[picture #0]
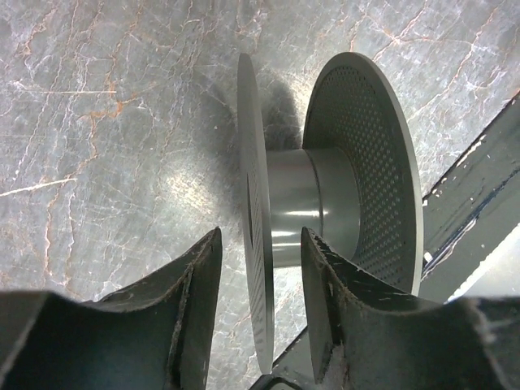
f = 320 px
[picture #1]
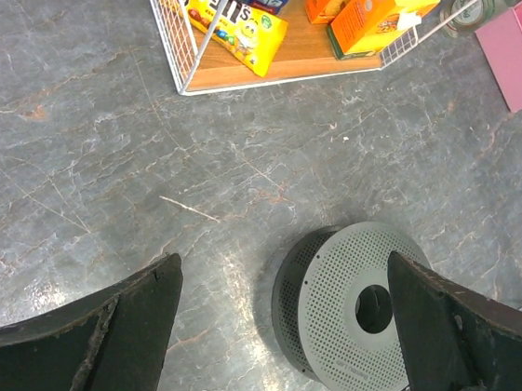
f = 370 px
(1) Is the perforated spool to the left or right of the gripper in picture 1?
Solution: right
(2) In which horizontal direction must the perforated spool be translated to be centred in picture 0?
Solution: left
